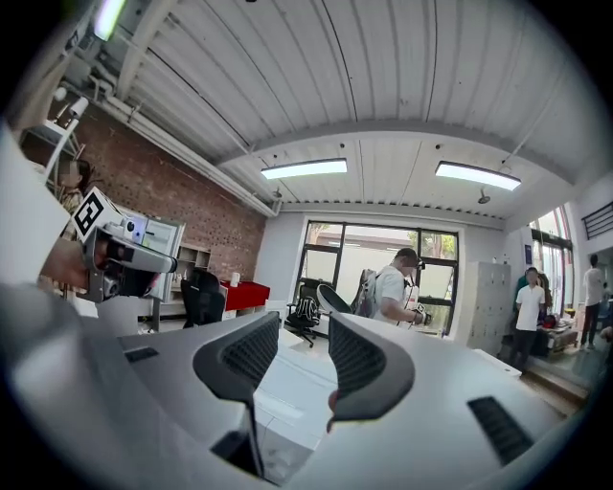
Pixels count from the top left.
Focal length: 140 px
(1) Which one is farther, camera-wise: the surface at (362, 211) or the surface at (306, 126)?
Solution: The surface at (362, 211).
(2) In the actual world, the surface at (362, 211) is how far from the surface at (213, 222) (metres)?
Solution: ~3.06 metres.
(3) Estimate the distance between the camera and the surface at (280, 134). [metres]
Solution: ~1.62 metres.
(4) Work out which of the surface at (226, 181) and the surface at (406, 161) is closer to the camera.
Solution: The surface at (406, 161).
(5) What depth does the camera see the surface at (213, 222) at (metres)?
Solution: ~2.51 metres.
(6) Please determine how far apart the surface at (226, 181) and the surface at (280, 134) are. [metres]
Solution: ~1.28 metres.
